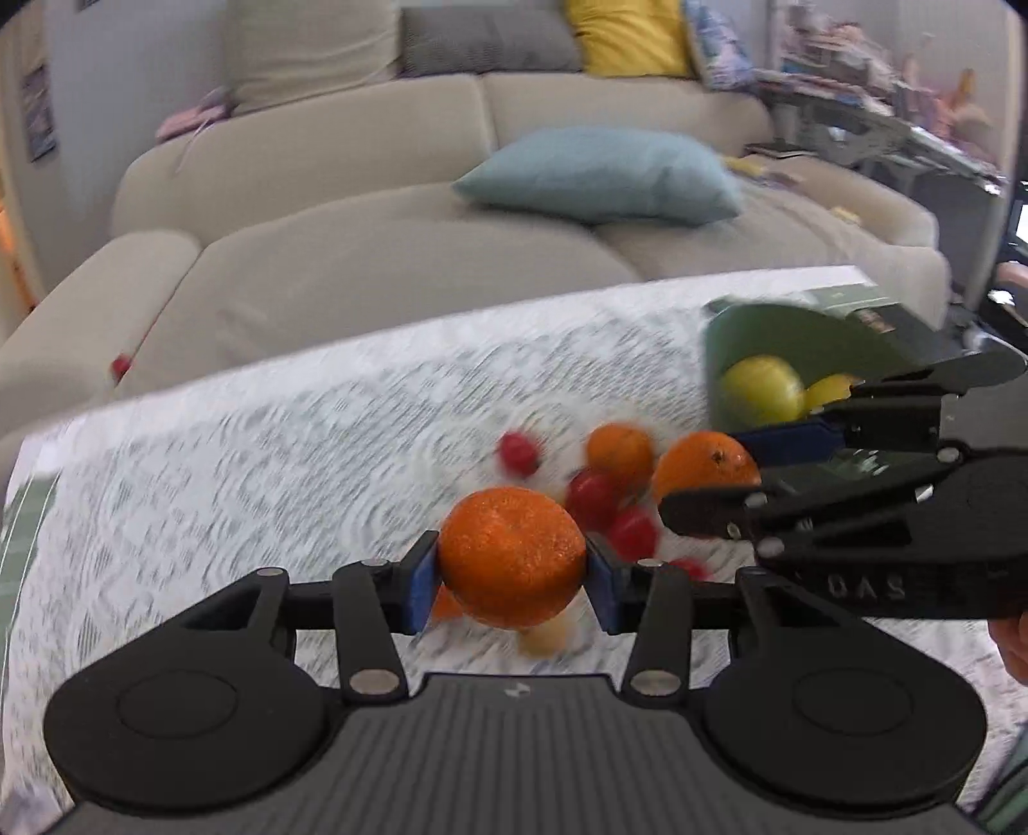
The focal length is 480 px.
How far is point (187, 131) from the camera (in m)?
0.812
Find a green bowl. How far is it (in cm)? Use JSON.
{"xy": [819, 343], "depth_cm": 33.1}
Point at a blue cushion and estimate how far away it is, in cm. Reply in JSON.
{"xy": [586, 175], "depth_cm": 64.7}
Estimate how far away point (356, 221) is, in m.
0.718
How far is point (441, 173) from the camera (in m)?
1.003
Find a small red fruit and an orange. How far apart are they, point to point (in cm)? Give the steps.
Small red fruit: at (519, 450), depth ≈ 30.5 cm
Orange: at (512, 549), depth ≈ 13.2 cm
Offset in the image plane ≈ 2.0 cm
Depth offset = 30.5 - 13.2 = 17.3 cm
Straight-line distance = √(offset in the image plane² + depth offset²) = √(2.0² + 17.3²) = 17.4 cm
